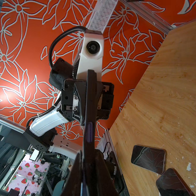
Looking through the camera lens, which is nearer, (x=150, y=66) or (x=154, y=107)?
(x=154, y=107)

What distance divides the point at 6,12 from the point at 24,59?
257 mm

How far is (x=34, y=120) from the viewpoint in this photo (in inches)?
15.16

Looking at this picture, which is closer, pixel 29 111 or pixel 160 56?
pixel 160 56

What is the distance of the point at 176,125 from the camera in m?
0.392

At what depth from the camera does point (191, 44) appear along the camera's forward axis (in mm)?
489

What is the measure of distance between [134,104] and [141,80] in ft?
0.528

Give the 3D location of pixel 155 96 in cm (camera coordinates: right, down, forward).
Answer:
(26.9, -1.0, 54.5)

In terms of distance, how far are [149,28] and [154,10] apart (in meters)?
0.089

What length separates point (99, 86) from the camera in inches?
7.20

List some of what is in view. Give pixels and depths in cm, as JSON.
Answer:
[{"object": "phone", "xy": [89, 119], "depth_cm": 9.6}]

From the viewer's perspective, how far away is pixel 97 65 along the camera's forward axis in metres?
0.181

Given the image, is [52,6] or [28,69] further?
[28,69]

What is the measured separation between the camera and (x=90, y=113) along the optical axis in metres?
0.099

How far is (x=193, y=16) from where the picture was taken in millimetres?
551

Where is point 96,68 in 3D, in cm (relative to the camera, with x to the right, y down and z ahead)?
(-0.3, -4.6, 18.3)

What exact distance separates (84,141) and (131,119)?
22.71 inches

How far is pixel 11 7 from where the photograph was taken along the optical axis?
587mm
